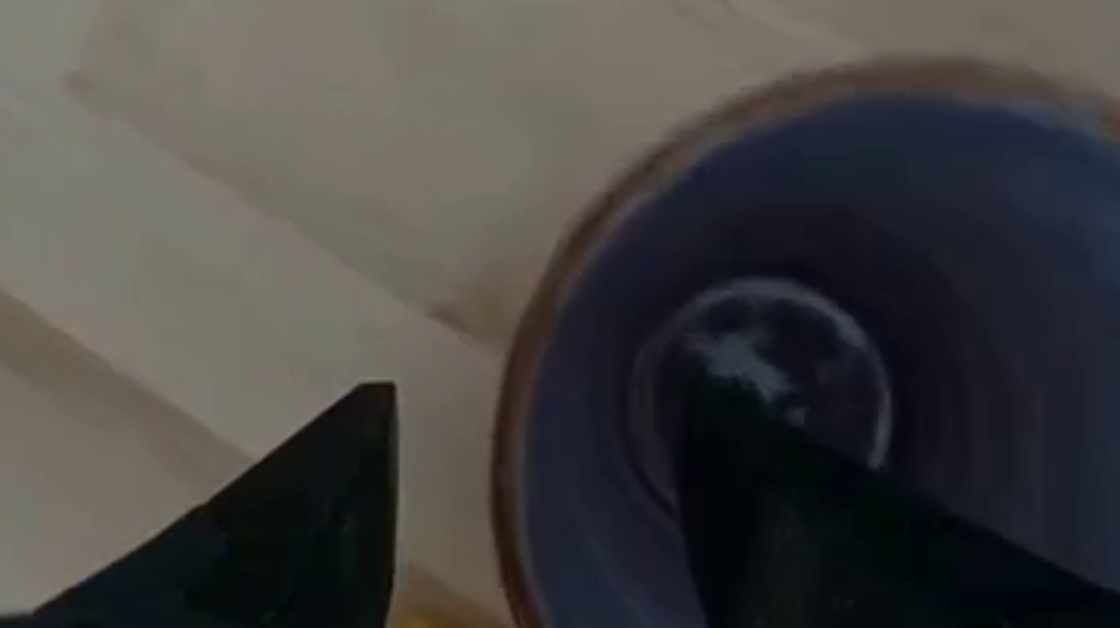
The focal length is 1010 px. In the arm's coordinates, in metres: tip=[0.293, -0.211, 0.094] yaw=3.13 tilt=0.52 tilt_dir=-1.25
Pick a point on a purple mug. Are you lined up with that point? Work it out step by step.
Purple mug: pixel (939, 425)
Spot straight below the gripper: (568, 435)
Offset right in the picture ≈ 0.047 m
Offset up in the picture ≈ 0.001 m
Picture right, in the arm's axes = (cos(yaw), sin(yaw)) = (cos(3.13), sin(3.13)) = (-1.000, 0.012)
Picture up, in the arm's axes = (-sin(yaw), cos(yaw)) = (-0.012, -1.000)
Move = offset right * picture right + offset up * picture up = 0.047 * (-1.000, 0.012) + 0.001 * (-0.012, -1.000) = (-0.047, 0.000) m
Goal = tip + move = (0.293, -0.211) + (-0.047, 0.000) = (0.246, -0.211) m
Distance to move = sqrt((-0.047)^2 + 0.000^2) = 0.047 m
Lined up (within 0.02 m)? 0.047 >= 0.02, so no
